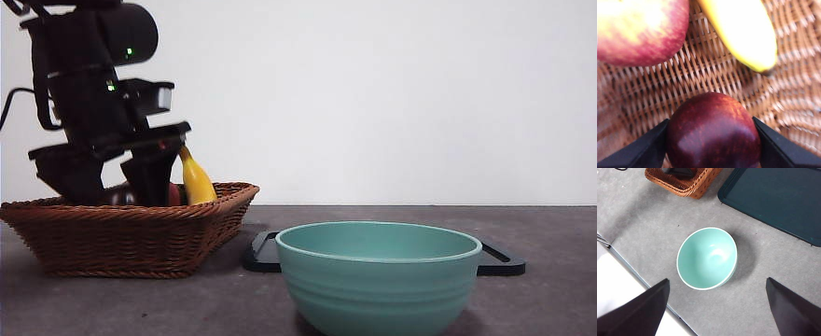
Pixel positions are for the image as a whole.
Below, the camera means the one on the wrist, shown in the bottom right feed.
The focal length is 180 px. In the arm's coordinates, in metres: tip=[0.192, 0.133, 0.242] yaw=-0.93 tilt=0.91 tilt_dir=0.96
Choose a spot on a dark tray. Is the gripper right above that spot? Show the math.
Dark tray: pixel (785, 194)
Going straight down, the gripper lands at: (764, 313)
Gap right in the picture ≈ 0.071 m
Gap up in the picture ≈ 0.229 m
Picture right, in the arm's axes = (cos(yaw), sin(yaw)) = (cos(-0.93), sin(-0.93)) = (0.598, -0.802)
Picture up, in the arm's axes = (-sin(yaw), cos(yaw)) = (0.802, 0.598)
Move = gap right * picture right + gap up * picture up = 0.071 * (0.598, -0.802) + 0.229 * (0.802, 0.598) = (0.226, 0.080) m
Target = tip + move = (0.192, 0.133) + (0.226, 0.080) = (0.418, 0.213) m
Distance to move = sqrt(0.226^2 + 0.080^2) = 0.240 m
Lined up (within 0.02 m)? 0.240 >= 0.02, so no
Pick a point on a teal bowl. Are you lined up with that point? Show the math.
Teal bowl: pixel (707, 258)
Going straight down, the gripper lands at: (764, 313)
Gap right in the picture ≈ -0.106 m
Gap up in the picture ≈ 0.110 m
Picture right, in the arm's axes = (cos(yaw), sin(yaw)) = (cos(-0.93), sin(-0.93)) = (0.598, -0.802)
Picture up, in the arm's axes = (-sin(yaw), cos(yaw)) = (0.802, 0.598)
Move = gap right * picture right + gap up * picture up = -0.106 * (0.598, -0.802) + 0.110 * (0.802, 0.598) = (0.025, 0.151) m
Target = tip + move = (0.192, 0.133) + (0.025, 0.151) = (0.217, 0.284) m
Distance to move = sqrt(0.025^2 + 0.151^2) = 0.153 m
Lined up (within 0.02 m)? 0.153 >= 0.02, so no
